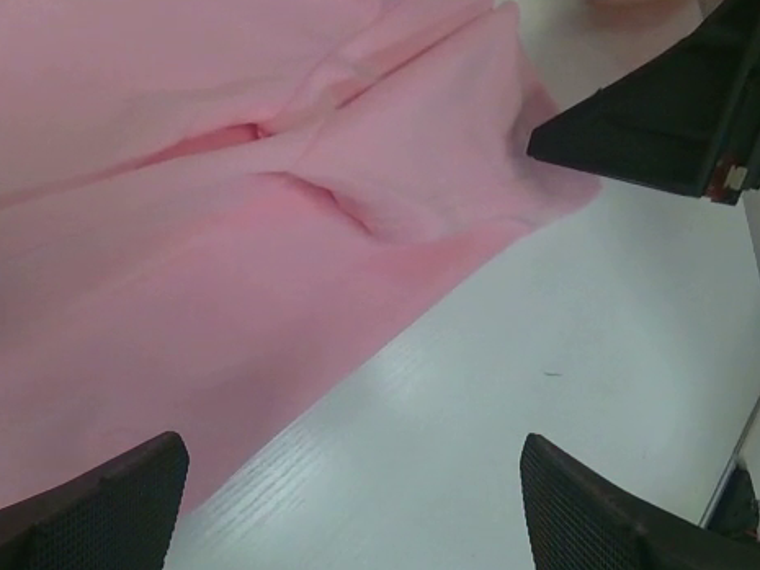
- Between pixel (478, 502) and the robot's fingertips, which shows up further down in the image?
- In the image, pixel (478, 502) appears further down.
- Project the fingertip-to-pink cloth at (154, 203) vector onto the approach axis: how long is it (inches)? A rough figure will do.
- 4 inches more.
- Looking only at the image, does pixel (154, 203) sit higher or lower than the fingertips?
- In the image, pixel (154, 203) appears higher than the fingertips.
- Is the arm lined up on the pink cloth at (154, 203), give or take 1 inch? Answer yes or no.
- No
